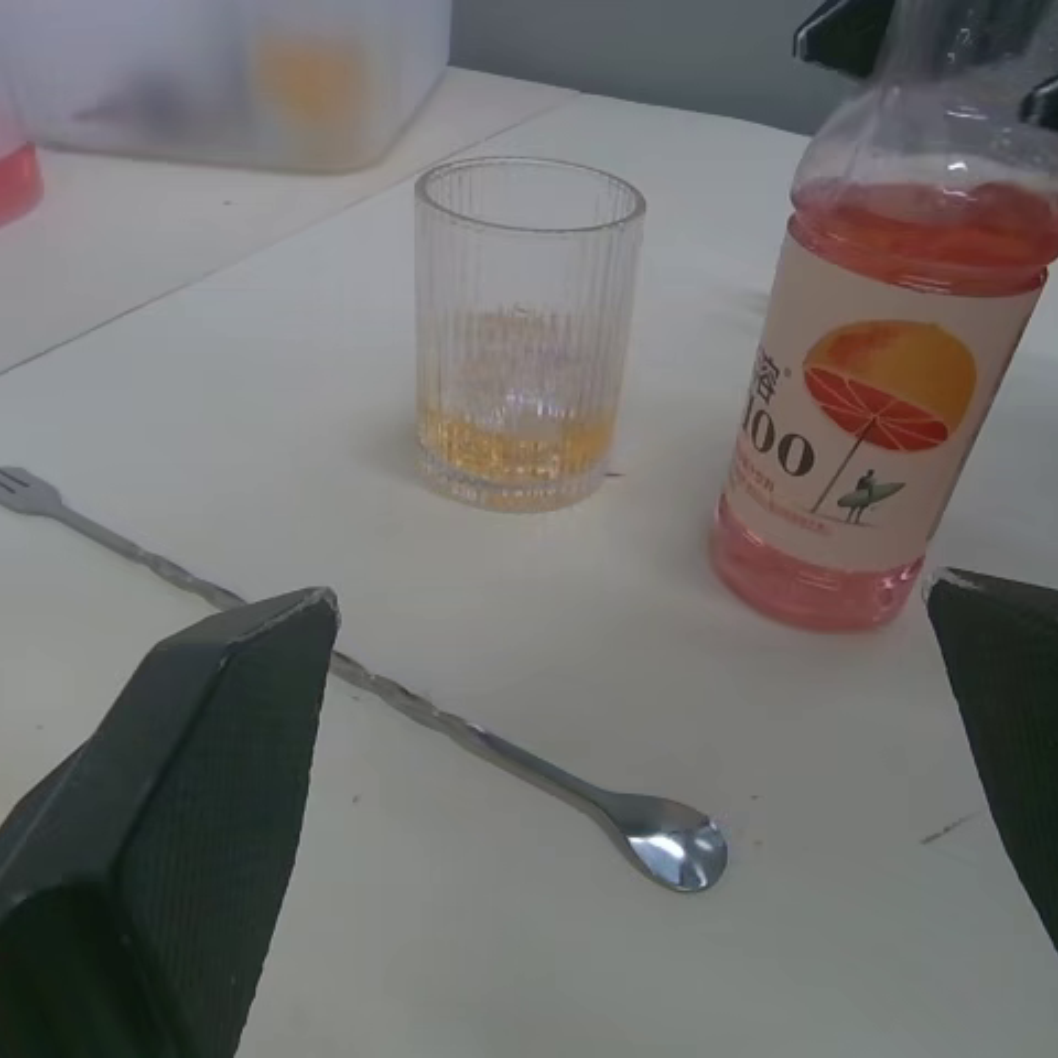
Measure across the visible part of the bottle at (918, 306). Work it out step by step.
Physical size ≈ 5.6 cm
Opposite edges: (779, 273), (1021, 331)
Apparent size = sqrt((1021 - 779)^2 + (331 - 273)^2) = 249 px
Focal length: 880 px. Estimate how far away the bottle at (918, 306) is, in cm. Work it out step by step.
Depth = focal length * physical size / apparent size = 880 * 5.6 / 249 = 19.8 cm
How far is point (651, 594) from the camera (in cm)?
25.9
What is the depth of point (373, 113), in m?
0.523
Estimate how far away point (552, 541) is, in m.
0.276
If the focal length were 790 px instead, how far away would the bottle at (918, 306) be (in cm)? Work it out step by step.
Depth = focal length * physical size / apparent size = 790 * 5.6 / 249 = 17.8 cm
